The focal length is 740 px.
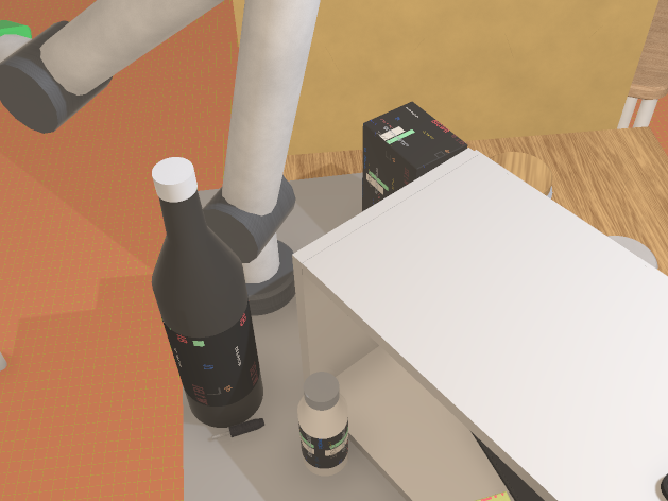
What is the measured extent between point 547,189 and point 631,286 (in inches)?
8.32

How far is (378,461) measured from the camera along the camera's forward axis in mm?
690

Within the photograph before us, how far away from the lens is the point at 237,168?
682 mm

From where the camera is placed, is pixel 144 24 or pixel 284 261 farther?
pixel 284 261

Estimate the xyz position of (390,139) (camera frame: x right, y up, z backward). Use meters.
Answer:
(0.059, 0.116, -0.777)

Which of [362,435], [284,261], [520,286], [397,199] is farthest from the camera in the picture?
[284,261]

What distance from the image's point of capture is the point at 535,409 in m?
0.50

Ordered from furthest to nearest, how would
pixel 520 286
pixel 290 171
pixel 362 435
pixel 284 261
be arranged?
pixel 290 171, pixel 284 261, pixel 362 435, pixel 520 286

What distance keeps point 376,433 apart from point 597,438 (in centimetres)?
26.3

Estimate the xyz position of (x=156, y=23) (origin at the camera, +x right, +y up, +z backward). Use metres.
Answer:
(-0.138, 0.176, -0.579)

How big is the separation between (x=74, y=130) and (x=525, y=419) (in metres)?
1.89

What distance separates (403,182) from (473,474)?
30.0 centimetres

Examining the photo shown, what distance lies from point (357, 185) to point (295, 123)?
0.18 meters

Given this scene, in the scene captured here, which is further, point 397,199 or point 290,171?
point 290,171

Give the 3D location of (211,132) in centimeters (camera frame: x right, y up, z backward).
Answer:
(-34.5, 33.4, -210.0)

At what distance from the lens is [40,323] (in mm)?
1653

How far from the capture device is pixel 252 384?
2.321 ft

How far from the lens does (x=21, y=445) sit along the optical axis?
57.15 inches

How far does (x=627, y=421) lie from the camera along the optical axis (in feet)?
1.62

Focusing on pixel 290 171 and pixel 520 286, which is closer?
pixel 520 286

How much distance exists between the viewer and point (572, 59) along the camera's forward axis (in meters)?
1.06

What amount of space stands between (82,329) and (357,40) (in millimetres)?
979

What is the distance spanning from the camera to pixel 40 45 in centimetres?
66.5
